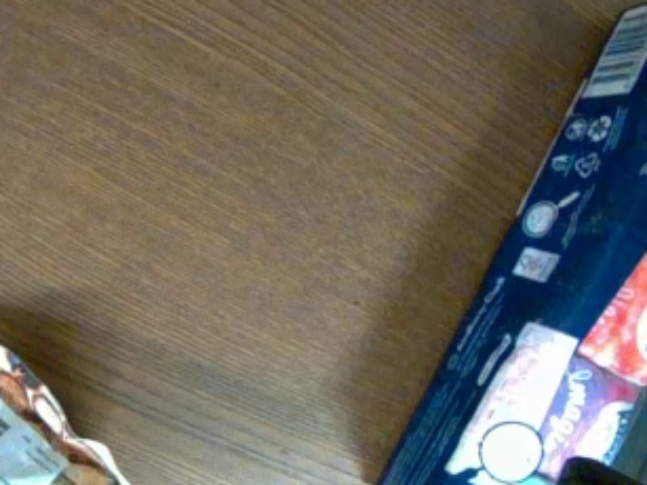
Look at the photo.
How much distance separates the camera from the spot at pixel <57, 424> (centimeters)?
around 26.8 cm
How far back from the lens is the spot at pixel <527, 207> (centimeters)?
around 35.4 cm
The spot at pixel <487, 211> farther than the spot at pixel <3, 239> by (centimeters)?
around 7.2 cm
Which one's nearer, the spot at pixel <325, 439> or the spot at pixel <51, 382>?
the spot at pixel <51, 382>
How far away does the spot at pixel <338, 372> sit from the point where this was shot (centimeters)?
around 33.9 cm
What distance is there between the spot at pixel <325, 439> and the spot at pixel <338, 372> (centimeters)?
around 3.5 cm
